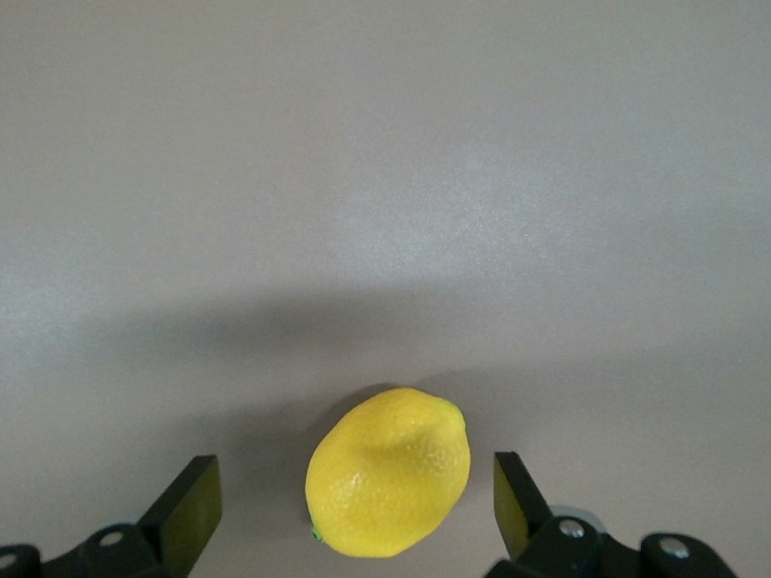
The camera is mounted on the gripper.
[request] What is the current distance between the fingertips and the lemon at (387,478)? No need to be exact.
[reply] Approx. 4 cm.
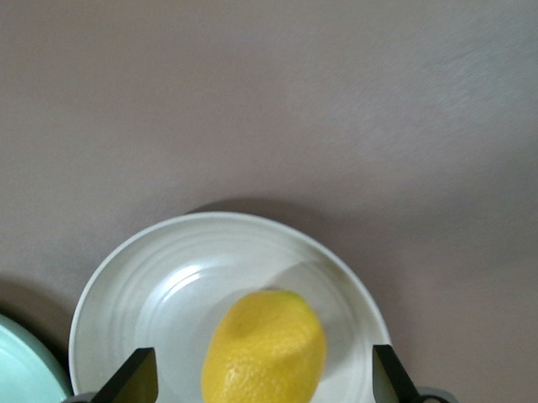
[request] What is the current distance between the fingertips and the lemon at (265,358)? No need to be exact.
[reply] Approx. 2 cm.
